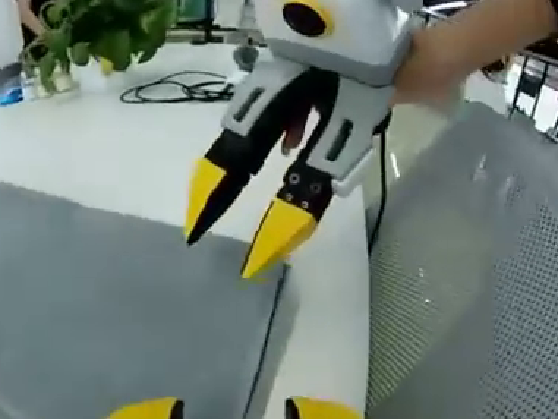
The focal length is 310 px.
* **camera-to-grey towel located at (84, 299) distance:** 17.9 centimeters
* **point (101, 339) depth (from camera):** 15.8 centimeters
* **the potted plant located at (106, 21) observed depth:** 48.2 centimeters
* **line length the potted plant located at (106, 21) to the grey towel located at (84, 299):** 59.2 centimeters
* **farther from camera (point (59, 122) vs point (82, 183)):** Point (59, 122)
